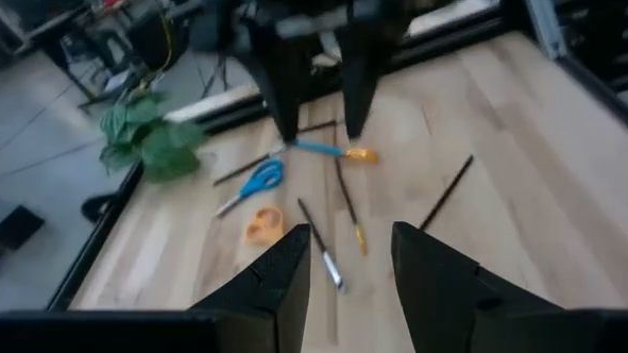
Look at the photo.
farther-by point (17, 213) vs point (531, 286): 236 centimetres.
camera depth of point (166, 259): 48 centimetres.
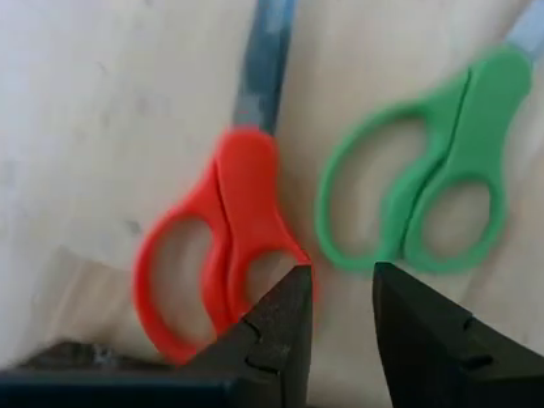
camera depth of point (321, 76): 12 centimetres.
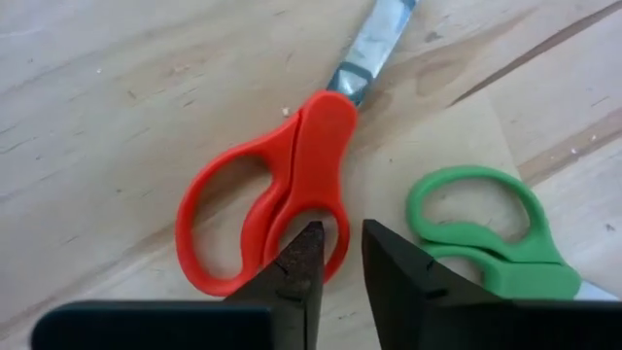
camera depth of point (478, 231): 11 centimetres.
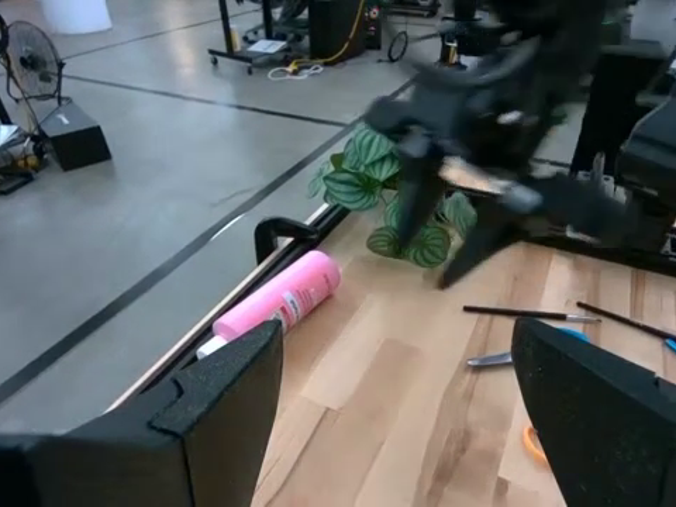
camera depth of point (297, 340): 45 centimetres.
